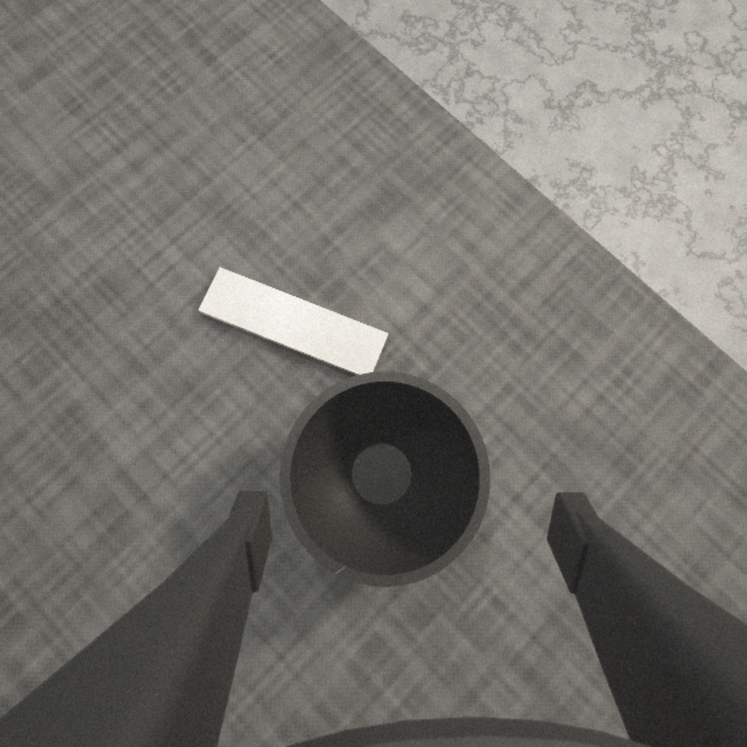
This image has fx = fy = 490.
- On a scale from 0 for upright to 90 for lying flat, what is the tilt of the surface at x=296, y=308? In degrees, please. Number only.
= 90
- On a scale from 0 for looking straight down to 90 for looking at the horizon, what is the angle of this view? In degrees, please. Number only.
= 11
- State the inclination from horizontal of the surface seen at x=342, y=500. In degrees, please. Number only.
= 46
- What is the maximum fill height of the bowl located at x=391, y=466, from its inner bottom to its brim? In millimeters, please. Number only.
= 47
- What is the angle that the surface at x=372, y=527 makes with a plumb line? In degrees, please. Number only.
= 42
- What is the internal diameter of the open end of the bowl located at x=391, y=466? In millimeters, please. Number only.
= 84
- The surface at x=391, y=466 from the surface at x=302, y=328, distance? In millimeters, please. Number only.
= 90
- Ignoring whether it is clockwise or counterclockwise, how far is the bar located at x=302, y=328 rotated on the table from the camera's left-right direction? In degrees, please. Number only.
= 22
